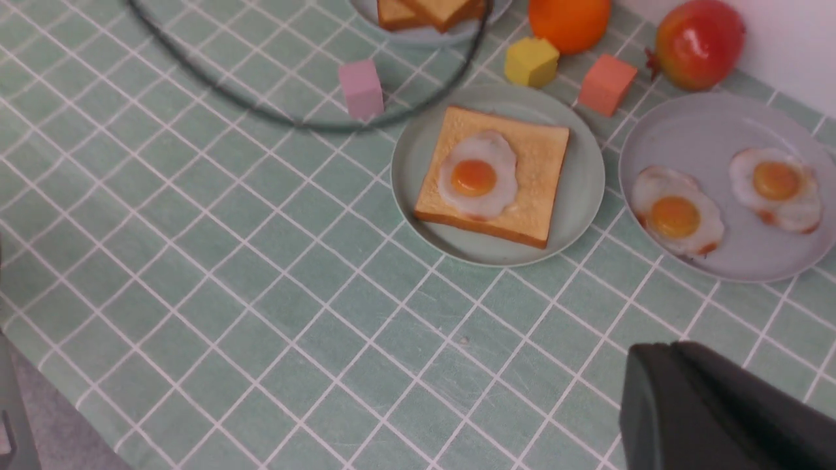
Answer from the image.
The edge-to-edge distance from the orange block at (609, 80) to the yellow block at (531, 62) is 3.0 cm.
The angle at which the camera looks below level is 64 degrees.
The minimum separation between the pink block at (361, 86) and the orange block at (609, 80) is 18.6 cm.
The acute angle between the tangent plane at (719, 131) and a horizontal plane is 3 degrees.
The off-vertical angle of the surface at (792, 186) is 86 degrees.
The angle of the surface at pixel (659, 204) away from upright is 78 degrees.
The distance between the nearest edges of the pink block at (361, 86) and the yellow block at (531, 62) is 12.1 cm.
